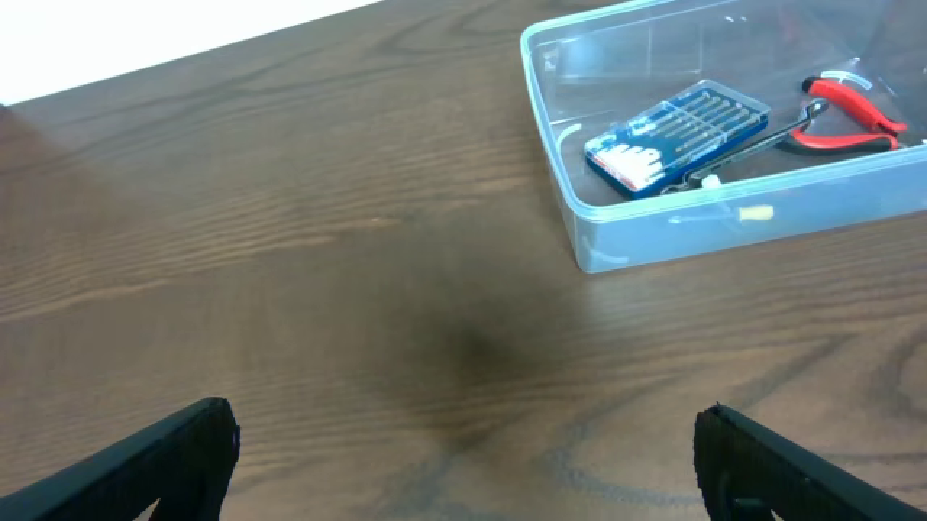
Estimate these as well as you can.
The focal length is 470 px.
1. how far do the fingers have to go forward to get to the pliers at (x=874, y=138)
~0.294 m
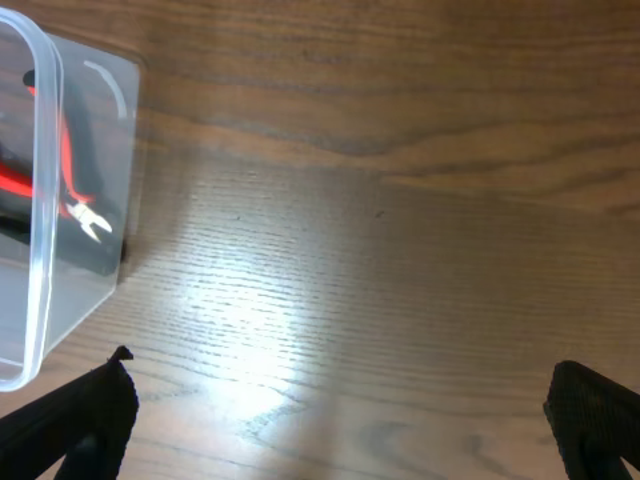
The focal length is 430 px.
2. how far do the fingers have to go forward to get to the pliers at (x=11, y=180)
~0.200 m
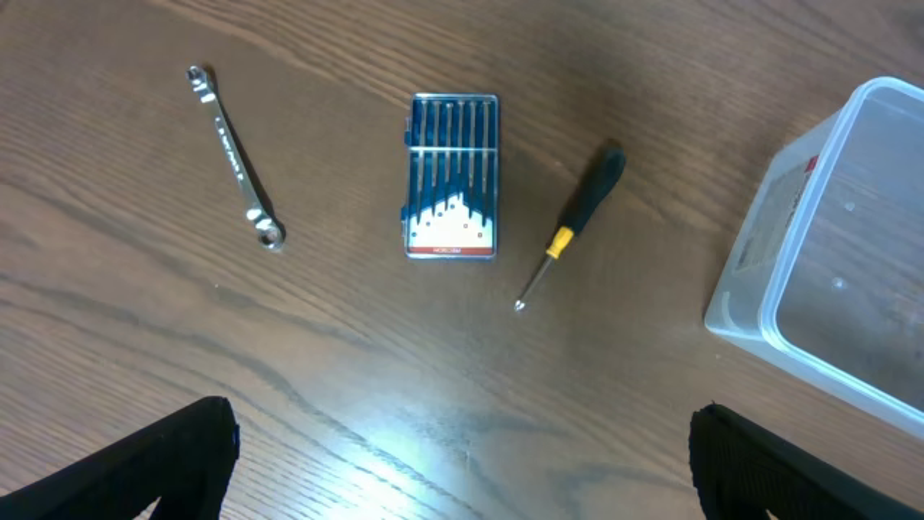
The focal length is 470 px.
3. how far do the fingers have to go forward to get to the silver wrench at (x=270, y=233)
~0.271 m
